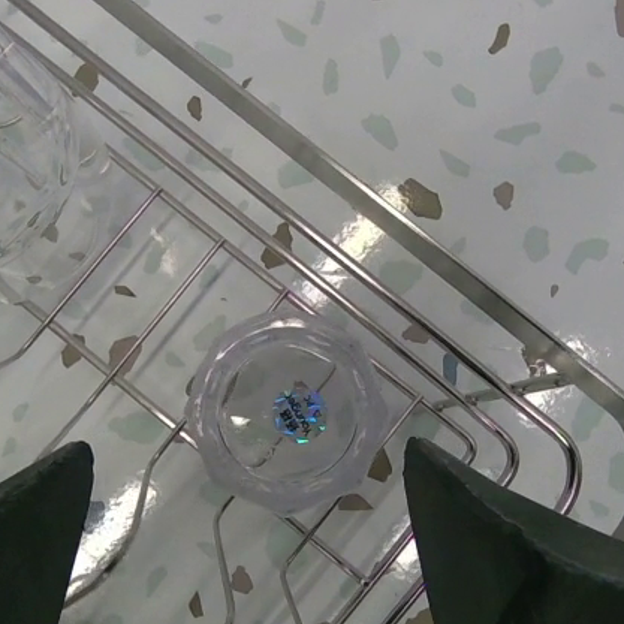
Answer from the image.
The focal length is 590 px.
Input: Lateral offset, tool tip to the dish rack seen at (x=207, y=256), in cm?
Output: 2.1cm left
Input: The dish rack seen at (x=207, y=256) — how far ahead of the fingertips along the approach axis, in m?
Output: around 0.105m
